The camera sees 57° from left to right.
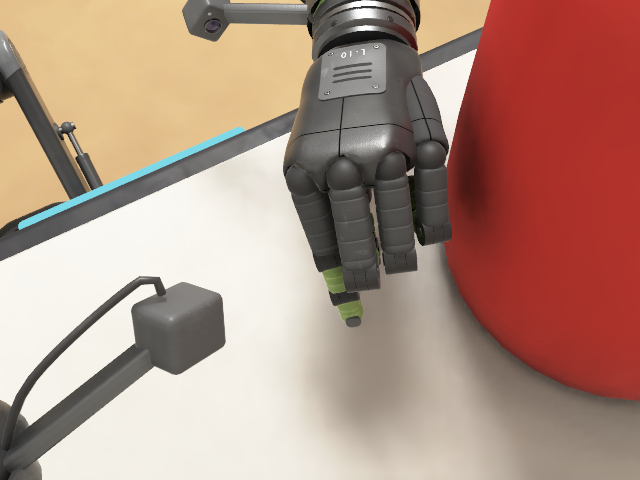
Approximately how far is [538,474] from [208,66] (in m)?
1.655

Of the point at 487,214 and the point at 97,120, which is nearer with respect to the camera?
the point at 487,214

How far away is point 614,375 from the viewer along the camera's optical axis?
0.303 metres

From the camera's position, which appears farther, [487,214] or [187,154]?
[187,154]

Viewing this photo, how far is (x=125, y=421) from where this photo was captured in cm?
35.5

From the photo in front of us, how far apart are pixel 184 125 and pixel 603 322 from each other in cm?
155.0

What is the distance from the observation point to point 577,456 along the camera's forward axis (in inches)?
13.39

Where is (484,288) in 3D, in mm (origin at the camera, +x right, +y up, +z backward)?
(93, -27, -331)

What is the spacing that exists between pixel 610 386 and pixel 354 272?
0.161 metres

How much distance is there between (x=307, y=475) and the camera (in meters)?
0.339

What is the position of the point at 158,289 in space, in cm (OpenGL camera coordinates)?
(-5.5, -1.7, -20.1)

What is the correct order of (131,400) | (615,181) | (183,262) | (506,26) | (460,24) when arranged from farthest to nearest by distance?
(460,24), (183,262), (131,400), (506,26), (615,181)

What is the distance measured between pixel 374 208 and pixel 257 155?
0.098 metres

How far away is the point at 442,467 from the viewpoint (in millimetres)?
339

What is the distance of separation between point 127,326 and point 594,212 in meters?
0.289

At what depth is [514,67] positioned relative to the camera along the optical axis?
0.226 metres

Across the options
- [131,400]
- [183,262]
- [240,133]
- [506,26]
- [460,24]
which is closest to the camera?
[506,26]

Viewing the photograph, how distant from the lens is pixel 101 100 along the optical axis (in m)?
1.728

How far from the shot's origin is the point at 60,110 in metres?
1.714

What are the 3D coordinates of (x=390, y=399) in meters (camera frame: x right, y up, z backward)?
(0.043, -0.097, -0.358)

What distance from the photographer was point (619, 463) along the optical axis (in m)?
0.338

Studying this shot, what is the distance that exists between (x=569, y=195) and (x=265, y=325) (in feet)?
0.712
